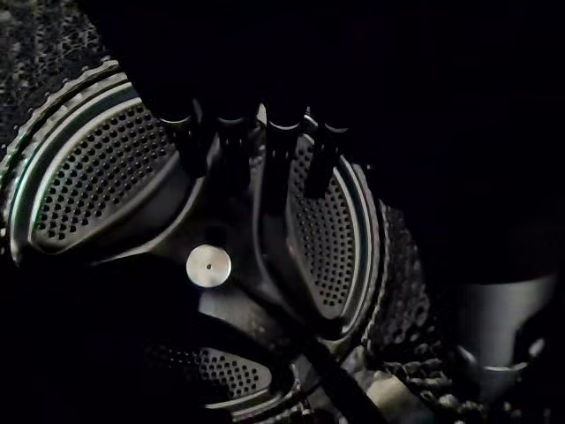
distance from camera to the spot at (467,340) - 10.3 centimetres
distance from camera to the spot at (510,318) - 8.4 centimetres
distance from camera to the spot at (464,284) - 8.4 centimetres
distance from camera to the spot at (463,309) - 9.4 centimetres
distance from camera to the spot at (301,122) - 9.8 centimetres
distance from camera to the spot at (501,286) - 7.9 centimetres
